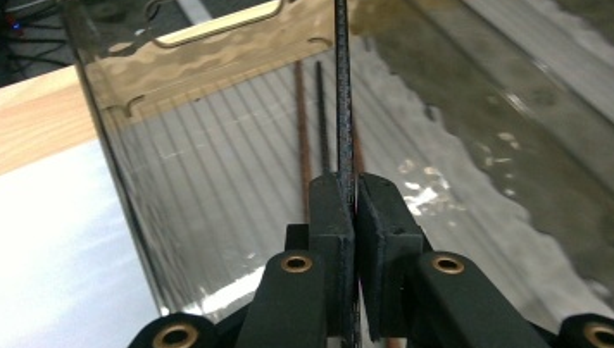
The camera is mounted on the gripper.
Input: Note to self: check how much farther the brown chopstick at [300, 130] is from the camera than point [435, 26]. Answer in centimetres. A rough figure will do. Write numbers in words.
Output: five centimetres
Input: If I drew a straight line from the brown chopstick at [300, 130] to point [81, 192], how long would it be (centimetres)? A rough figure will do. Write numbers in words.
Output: thirteen centimetres
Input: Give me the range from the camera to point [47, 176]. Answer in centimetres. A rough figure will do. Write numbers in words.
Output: twenty-two centimetres
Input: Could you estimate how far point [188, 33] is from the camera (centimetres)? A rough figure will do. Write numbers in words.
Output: twenty-three centimetres
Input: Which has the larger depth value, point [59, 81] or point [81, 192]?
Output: point [59, 81]
